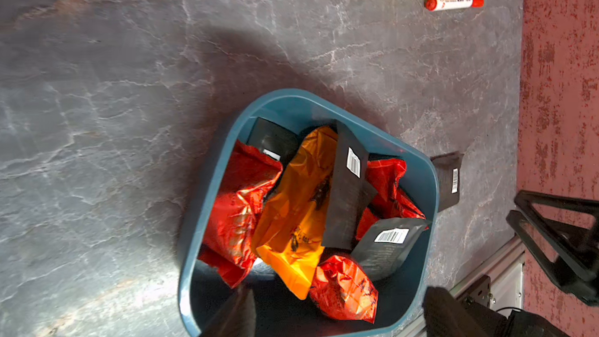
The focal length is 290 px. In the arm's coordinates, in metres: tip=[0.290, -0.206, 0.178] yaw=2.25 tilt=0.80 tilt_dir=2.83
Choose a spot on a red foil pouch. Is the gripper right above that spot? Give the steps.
Red foil pouch: pixel (252, 171)
Spot straight below the gripper: (215, 212)
Gap right in the image ≈ 0.027 m
Gap up in the image ≈ 0.022 m
Image right, in the arm's axes = (cos(yaw), sin(yaw)) = (cos(2.25), sin(2.25)) = (-0.628, 0.778)
Image up, in the arm's axes = (-sin(yaw), cos(yaw)) = (-0.778, -0.628)
Move = gap right × image right + gap up × image up = 0.027 × (-0.628, 0.778) + 0.022 × (-0.778, -0.628) = (-0.034, 0.007) m
New position = tip + move = (0.290, -0.206) + (-0.034, 0.007) = (0.256, -0.199) m
Distance to move = √((-0.034)² + 0.007²) = 0.035 m
Lined up (within 0.02 m)? 0.035 ≥ 0.02, so no
